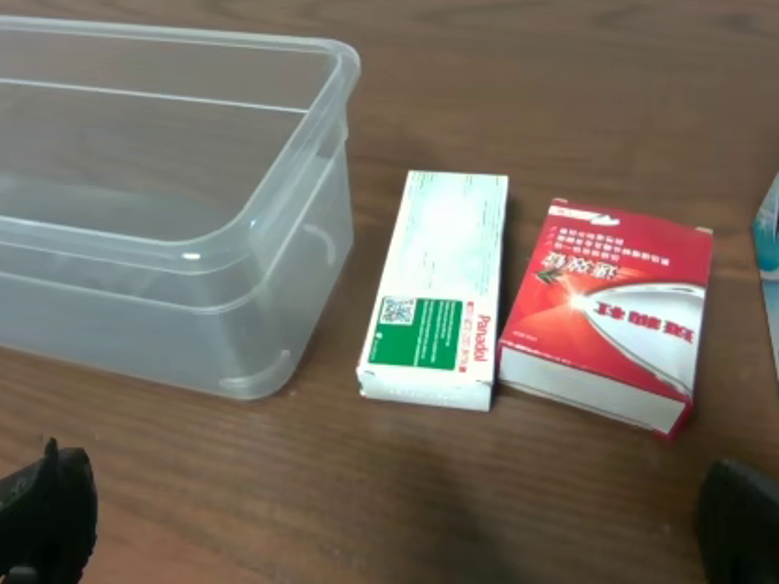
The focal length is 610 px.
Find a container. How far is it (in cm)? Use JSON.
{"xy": [75, 176], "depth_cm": 36.2}
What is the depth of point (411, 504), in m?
0.219
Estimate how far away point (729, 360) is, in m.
0.249
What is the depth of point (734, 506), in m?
0.085
